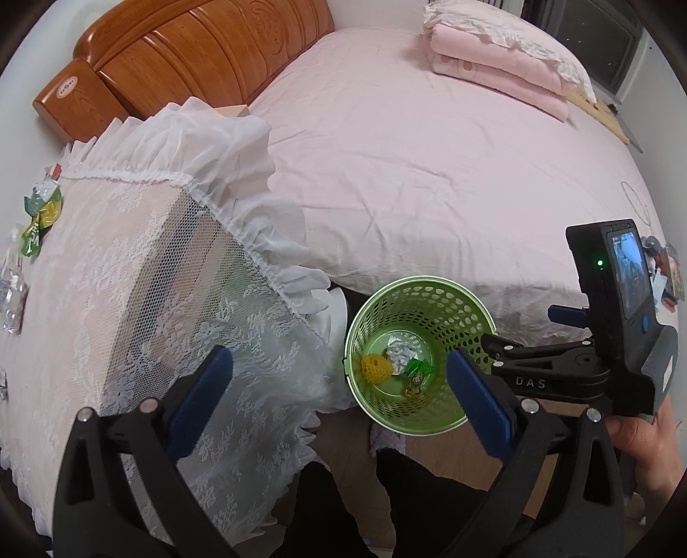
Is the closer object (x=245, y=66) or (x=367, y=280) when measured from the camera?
(x=367, y=280)

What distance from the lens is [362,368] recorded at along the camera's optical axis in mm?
590

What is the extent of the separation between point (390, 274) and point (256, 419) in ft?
1.188

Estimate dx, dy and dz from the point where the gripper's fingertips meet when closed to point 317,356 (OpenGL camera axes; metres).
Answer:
(-0.035, -0.096, -0.303)

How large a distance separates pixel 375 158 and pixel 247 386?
0.536m

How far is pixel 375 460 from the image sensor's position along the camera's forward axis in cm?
76.8

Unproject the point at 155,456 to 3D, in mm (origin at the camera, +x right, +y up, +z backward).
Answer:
(-48, -46, -44)

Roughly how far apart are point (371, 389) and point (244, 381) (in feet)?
1.093

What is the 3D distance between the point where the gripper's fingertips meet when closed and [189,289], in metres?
0.138

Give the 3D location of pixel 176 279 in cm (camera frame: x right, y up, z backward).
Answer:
(-12.5, 0.0, -17.8)

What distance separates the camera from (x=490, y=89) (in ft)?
2.350

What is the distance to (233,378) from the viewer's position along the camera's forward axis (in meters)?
0.298

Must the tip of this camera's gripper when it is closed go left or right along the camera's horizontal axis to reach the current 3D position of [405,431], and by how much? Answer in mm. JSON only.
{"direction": "right", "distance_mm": 102}

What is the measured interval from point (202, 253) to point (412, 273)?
1.265 feet

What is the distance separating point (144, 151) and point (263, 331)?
245 millimetres

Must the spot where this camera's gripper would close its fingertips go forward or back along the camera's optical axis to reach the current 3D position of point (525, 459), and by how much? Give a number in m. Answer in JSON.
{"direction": "back", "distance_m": 0.087}

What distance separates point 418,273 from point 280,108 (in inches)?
24.97

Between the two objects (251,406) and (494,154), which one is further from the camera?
(494,154)

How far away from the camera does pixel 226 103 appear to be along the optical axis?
1.988 ft

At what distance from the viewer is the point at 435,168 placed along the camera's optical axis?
0.551 m

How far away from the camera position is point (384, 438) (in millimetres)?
759

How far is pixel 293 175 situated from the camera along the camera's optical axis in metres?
0.560

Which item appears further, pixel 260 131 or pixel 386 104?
pixel 386 104

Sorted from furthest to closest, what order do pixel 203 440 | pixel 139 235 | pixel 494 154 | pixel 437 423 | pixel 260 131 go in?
pixel 494 154 > pixel 437 423 > pixel 203 440 > pixel 260 131 > pixel 139 235

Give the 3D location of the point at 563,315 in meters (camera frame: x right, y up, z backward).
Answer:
(0.226, -0.036, -0.192)

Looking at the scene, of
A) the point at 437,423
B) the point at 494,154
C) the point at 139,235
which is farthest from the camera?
the point at 494,154

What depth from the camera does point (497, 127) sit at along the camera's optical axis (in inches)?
24.15
